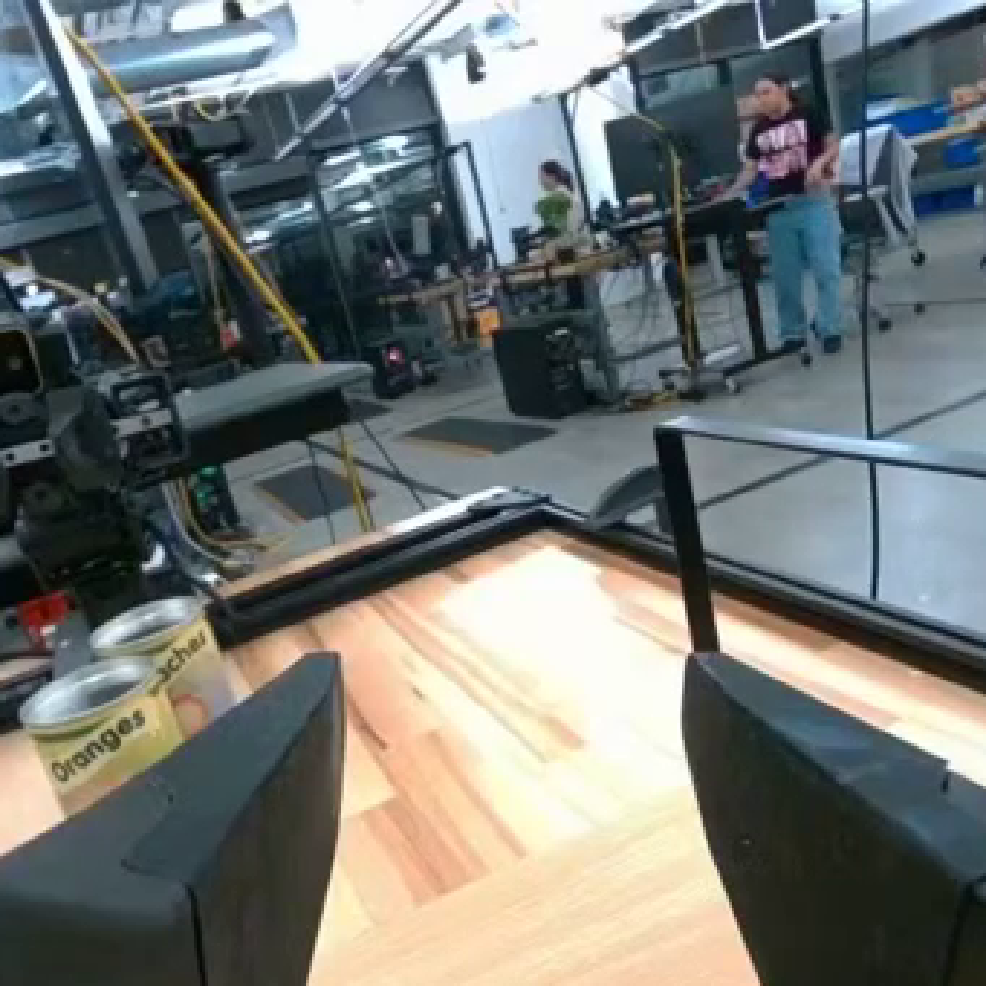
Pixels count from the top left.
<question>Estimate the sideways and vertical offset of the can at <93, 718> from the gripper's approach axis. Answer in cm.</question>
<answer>left by 17.2, down by 18.1</answer>
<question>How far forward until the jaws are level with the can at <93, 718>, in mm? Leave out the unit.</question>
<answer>280</answer>
